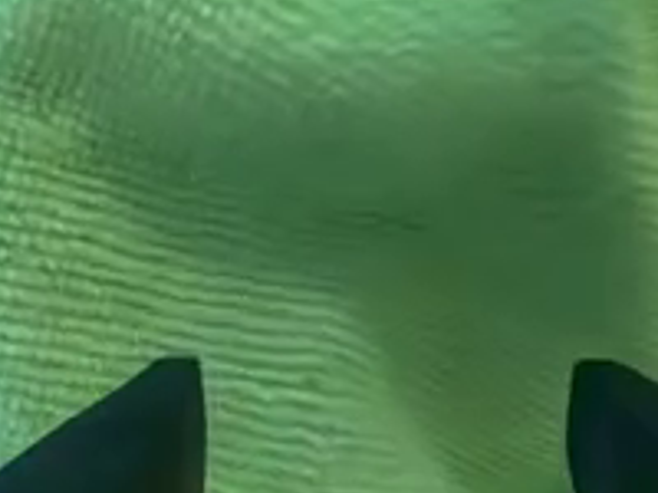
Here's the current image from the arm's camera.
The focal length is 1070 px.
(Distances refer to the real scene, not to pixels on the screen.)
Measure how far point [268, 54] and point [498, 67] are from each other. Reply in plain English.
About 28 millimeters.
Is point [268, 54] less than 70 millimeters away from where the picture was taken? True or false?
False.
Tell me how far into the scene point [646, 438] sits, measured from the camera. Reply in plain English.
About 89 millimeters from the camera.
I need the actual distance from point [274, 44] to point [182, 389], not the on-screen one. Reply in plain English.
47 millimeters or so.
